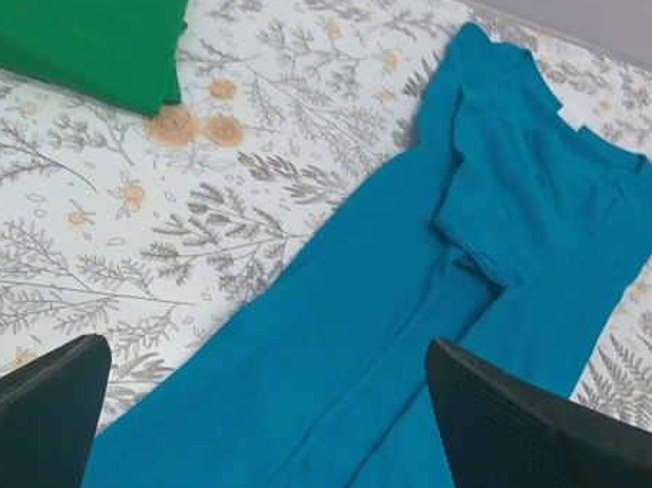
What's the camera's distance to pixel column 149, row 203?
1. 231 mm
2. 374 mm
2.
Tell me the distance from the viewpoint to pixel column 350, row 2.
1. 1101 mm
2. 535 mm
2.
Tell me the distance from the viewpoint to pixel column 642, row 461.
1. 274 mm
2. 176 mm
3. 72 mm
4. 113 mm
3.
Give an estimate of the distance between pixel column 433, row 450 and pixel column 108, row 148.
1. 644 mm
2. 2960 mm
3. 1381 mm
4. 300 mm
4.
